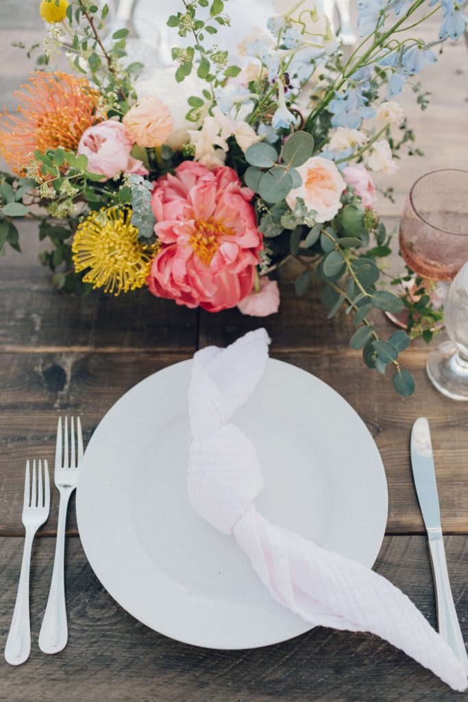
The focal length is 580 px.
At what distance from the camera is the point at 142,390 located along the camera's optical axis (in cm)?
71

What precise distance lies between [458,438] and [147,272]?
0.45 meters

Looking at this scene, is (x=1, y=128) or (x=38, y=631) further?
(x=1, y=128)

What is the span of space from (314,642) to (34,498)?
1.17 feet

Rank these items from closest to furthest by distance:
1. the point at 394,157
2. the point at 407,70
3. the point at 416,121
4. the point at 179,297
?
the point at 407,70, the point at 179,297, the point at 394,157, the point at 416,121

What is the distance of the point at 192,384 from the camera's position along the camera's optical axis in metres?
0.68

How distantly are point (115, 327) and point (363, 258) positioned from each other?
36 cm

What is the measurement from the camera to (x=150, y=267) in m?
0.71

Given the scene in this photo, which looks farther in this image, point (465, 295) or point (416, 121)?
point (416, 121)

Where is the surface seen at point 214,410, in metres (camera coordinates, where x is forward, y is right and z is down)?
(0.66, -0.02, 0.07)

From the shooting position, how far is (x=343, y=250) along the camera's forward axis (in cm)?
71

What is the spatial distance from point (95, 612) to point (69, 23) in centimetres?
64

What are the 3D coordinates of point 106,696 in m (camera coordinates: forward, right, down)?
(0.60, -0.13, 0.35)

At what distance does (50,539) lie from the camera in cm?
68

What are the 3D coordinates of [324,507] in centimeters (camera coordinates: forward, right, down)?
(66, 10, 18)

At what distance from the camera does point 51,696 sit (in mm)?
596

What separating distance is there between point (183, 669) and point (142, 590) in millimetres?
95

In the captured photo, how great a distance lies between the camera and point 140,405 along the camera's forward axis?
0.70m

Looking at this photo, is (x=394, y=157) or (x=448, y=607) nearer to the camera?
(x=448, y=607)

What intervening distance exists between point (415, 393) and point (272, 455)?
22 cm

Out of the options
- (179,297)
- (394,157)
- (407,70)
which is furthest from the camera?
(394,157)

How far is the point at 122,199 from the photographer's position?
2.13ft

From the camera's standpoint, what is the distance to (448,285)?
0.83 meters
